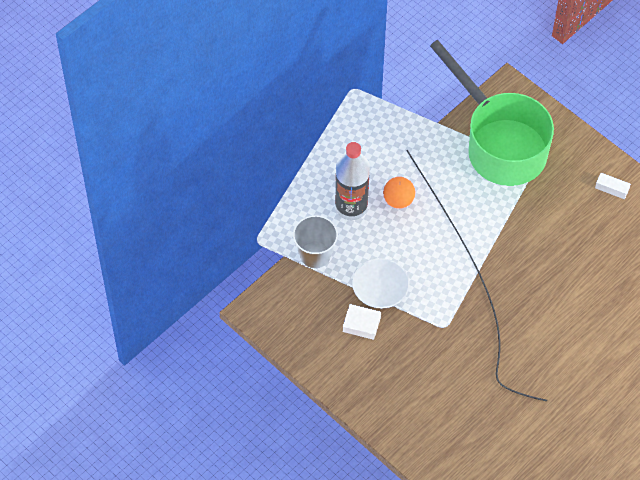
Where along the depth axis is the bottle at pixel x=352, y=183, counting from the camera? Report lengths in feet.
12.0
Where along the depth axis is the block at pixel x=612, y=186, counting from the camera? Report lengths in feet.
12.5
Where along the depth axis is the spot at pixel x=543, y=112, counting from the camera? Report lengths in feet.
12.5
